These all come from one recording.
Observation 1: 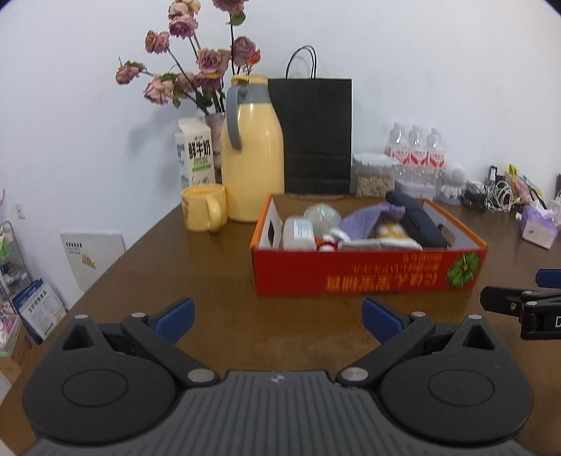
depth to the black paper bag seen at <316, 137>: 0.62 metres
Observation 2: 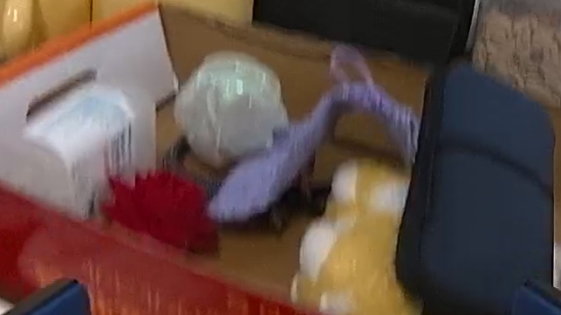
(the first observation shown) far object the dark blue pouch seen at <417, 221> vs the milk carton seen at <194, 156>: the milk carton
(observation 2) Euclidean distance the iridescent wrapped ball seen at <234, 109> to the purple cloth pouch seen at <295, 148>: 0.07 metres
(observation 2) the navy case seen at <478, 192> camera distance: 0.26 metres
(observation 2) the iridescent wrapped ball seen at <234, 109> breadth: 0.06 metres
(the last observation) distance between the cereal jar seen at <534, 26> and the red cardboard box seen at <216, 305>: 0.39 metres
